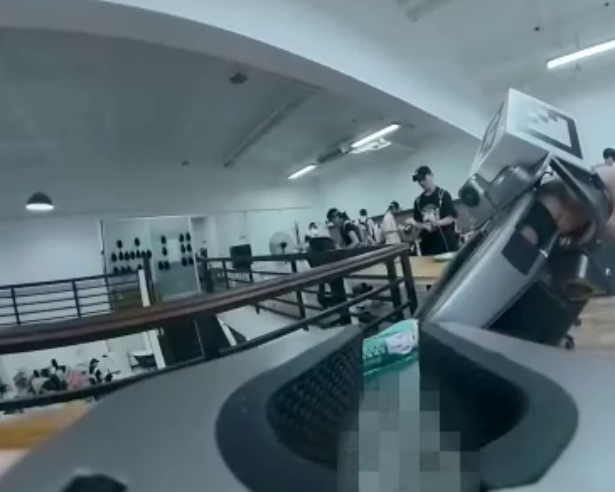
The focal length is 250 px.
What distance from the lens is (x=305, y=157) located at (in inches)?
232.30

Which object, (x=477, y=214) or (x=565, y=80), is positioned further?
(x=565, y=80)

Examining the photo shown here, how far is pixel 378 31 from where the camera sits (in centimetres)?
161.1

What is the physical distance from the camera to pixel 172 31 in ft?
2.955

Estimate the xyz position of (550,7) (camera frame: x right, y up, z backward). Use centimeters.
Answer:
(266.1, 279.4, -124.3)

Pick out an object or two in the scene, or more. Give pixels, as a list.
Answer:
- pouch (388, 347)

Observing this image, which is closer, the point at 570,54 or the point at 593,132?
the point at 570,54

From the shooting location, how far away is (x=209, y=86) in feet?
10.580

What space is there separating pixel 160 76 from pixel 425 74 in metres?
3.269

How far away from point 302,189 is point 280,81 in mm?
3425

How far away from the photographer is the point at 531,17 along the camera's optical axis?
58.89 inches

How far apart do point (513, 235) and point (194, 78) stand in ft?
13.014

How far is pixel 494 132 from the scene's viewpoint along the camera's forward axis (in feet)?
0.455

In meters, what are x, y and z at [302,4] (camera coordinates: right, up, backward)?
(-0.138, 1.463, -1.187)

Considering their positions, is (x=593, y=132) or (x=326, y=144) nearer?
(x=593, y=132)

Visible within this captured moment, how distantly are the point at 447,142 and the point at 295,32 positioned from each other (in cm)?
457.4

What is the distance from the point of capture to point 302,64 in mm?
1254

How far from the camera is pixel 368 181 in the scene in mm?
5655
